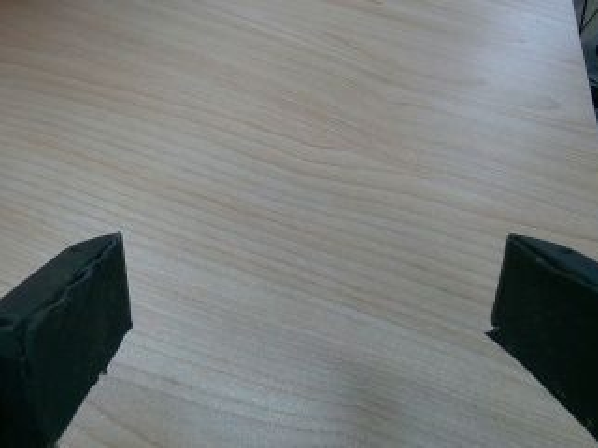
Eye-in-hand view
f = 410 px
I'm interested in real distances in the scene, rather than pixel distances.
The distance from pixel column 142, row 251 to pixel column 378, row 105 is 141 millimetres.
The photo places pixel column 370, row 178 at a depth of 187 millimetres.
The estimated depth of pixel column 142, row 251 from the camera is 149 millimetres.
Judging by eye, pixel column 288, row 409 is 127 millimetres from the camera.
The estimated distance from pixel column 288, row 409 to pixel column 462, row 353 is 65 millimetres.
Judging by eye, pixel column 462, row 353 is 147 millimetres from the camera.
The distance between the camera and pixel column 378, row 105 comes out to 216 millimetres.
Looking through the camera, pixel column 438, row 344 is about 148 millimetres away.
